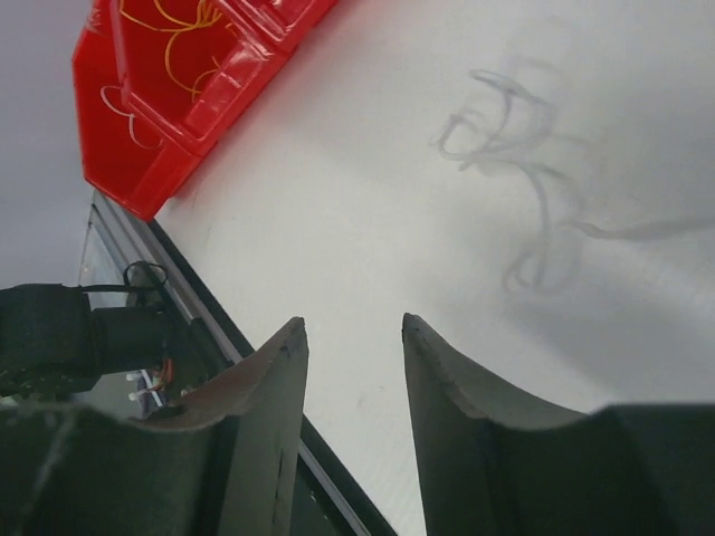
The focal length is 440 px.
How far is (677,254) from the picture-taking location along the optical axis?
0.157 metres

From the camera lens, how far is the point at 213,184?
0.391 m

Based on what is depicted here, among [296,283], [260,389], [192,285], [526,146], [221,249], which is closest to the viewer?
[260,389]

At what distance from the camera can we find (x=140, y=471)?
42 mm

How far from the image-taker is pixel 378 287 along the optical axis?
256 mm

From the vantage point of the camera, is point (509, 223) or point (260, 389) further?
point (509, 223)

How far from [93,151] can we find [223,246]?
163 millimetres

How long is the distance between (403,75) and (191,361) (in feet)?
0.985

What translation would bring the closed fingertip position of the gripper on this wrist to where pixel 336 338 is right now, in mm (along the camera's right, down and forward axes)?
(-13, 24, 129)

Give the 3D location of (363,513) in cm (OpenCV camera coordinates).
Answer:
(0.3, 14.5, 26.2)

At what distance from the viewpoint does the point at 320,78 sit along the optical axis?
0.294 metres

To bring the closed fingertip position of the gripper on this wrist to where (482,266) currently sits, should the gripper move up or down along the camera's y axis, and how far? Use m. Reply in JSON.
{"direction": "up", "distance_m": 0.021}

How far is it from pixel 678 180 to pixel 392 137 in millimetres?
141

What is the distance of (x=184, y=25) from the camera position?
0.341 metres

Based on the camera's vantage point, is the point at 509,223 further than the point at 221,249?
No

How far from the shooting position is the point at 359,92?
26.9 cm

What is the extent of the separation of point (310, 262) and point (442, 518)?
227 millimetres

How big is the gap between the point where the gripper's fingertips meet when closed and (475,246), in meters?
0.092

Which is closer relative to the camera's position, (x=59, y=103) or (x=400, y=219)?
(x=400, y=219)

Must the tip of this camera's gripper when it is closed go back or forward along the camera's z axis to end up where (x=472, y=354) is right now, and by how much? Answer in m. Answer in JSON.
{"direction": "forward", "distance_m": 0.064}

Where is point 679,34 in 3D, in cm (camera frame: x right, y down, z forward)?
(11.7, -8.8, 15.8)

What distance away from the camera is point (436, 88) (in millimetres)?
230

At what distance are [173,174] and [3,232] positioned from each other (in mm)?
387

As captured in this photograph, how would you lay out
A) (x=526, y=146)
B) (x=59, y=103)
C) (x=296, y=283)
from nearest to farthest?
(x=526, y=146) → (x=296, y=283) → (x=59, y=103)

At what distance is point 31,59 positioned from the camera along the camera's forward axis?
1.677 feet

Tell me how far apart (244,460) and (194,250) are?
1.249ft

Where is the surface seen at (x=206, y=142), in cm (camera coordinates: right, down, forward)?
(-12.0, -10.3, 34.0)
